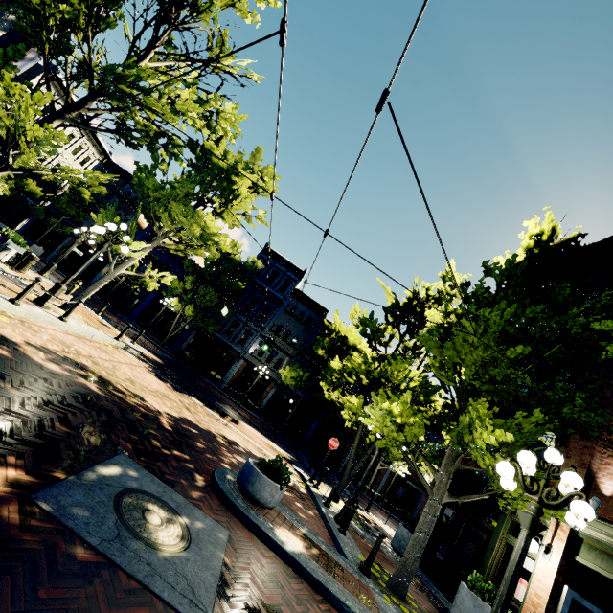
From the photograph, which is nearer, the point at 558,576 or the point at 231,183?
the point at 558,576

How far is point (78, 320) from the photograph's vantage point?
11570mm

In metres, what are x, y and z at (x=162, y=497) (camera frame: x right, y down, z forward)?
(-2.04, 2.70, 4.33)

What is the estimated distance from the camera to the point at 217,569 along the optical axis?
368 cm

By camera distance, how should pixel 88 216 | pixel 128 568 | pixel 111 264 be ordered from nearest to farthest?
pixel 128 568 → pixel 111 264 → pixel 88 216

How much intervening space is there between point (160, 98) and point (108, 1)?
2197mm

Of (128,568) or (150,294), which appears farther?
(150,294)

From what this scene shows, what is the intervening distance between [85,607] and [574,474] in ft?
19.0

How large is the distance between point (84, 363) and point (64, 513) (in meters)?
5.90

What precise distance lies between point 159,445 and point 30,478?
3165 millimetres

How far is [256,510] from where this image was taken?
596cm

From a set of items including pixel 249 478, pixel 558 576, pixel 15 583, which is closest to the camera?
pixel 15 583

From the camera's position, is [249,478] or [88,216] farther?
[88,216]

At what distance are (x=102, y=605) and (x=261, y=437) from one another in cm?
1526

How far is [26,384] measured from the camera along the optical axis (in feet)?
15.6

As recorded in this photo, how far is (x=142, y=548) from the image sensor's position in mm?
3174

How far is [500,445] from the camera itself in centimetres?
722

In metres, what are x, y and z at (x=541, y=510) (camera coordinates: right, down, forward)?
(3.44, 2.98, 4.48)

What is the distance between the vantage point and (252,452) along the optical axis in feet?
37.4

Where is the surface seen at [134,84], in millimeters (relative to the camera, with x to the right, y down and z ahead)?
(-3756, -4844, 6695)

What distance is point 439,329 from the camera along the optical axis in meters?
9.51

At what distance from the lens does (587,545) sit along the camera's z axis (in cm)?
722

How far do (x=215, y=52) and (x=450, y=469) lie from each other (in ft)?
45.7
